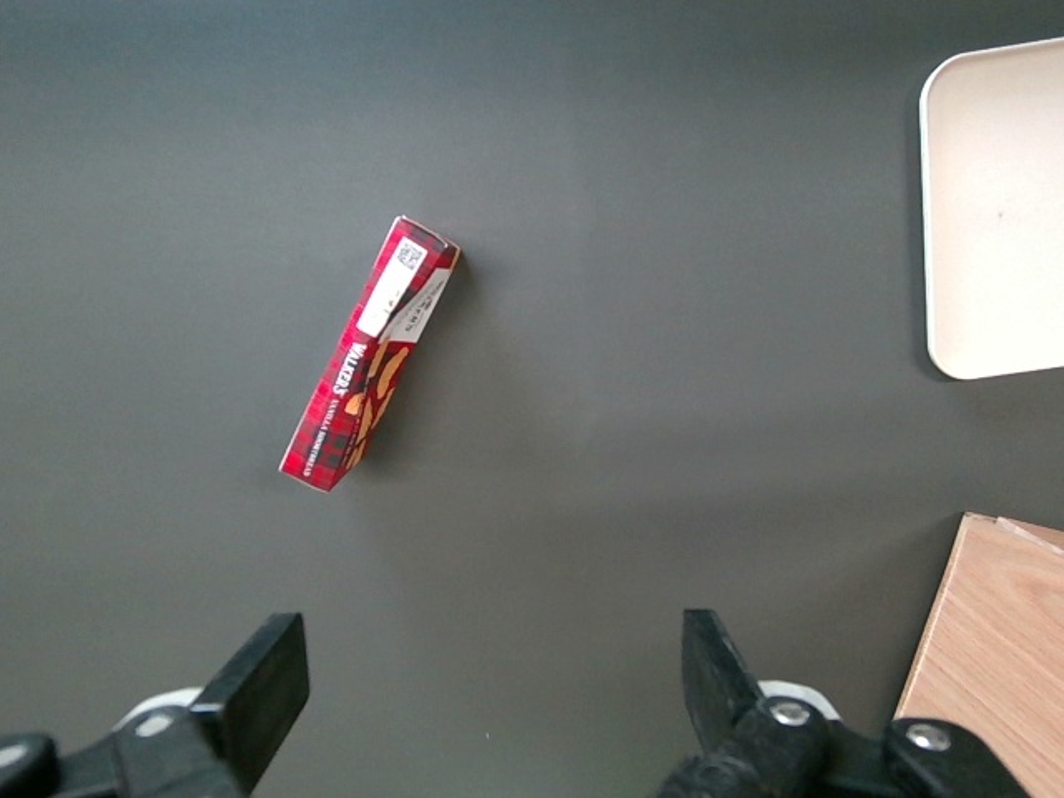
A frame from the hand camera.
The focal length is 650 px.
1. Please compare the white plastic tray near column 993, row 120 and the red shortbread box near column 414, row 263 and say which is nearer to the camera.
The red shortbread box.
